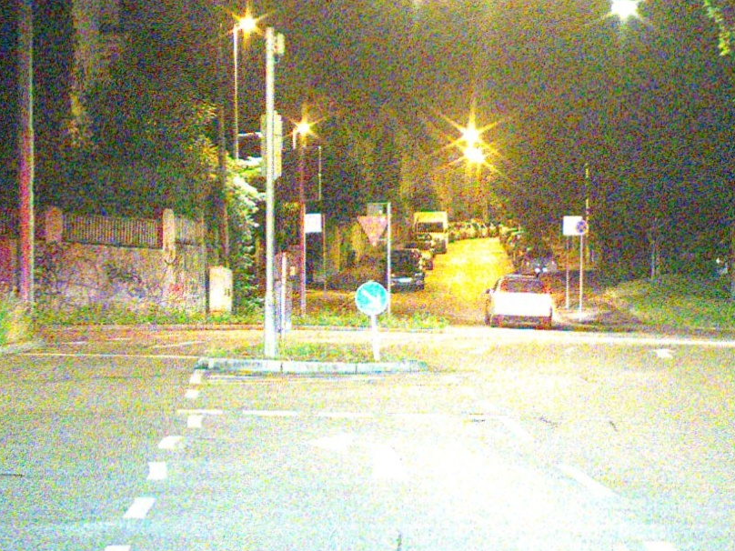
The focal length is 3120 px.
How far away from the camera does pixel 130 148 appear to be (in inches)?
3032

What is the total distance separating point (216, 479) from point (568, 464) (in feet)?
10.5

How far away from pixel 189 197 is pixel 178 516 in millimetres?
56527

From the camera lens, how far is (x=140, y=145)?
7688cm

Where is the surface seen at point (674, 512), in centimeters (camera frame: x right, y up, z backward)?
(186, -143, -1877)

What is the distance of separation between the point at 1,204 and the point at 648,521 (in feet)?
170

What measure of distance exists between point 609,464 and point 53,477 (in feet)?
15.0

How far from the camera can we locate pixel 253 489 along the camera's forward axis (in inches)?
792

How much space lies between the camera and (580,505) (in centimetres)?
1920

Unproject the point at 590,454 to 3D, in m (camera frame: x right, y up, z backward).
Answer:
(1.74, -1.38, -24.22)

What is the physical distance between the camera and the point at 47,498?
63.6 ft

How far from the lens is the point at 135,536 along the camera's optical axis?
55.3ft

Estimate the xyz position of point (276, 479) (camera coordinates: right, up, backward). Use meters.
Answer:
(-0.61, -1.36, -20.90)

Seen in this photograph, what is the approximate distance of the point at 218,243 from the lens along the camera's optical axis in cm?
7461

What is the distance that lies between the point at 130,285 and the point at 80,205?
91.2 inches

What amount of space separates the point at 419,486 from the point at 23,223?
49.6 meters

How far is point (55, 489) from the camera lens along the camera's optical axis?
20037 mm

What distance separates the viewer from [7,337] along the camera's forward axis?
42.5 m

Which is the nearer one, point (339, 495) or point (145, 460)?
point (339, 495)
